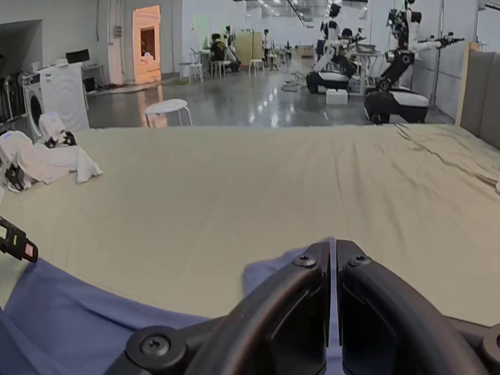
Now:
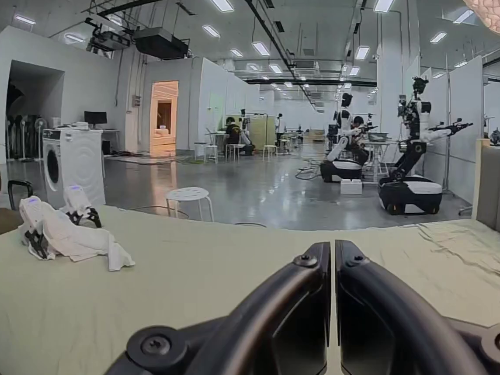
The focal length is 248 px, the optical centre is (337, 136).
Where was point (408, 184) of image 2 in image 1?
[394, 94]
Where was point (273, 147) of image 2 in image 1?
[260, 62]
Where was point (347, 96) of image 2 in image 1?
[335, 7]
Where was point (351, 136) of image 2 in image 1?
[338, 47]
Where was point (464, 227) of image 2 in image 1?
[446, 131]
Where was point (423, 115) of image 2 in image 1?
[412, 25]
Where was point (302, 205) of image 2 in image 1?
[289, 118]
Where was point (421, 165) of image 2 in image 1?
[409, 79]
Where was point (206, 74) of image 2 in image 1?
out of view
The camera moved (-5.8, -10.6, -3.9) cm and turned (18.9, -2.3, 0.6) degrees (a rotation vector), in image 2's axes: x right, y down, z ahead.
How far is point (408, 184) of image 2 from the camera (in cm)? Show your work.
Match in image 1: (394, 94)
Lens distortion: small
Without the rotation = (394, 94) rotated by (-18.9, 2.3, -0.6) degrees = (405, 176)
Shift in y = 176 - 184 = -8 px, too small to triangulate
Depth ≈ 252.4 cm
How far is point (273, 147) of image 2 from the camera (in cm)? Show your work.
Match in image 1: (260, 62)
Lens distortion: too large to triangulate
Depth ≈ 669.9 cm
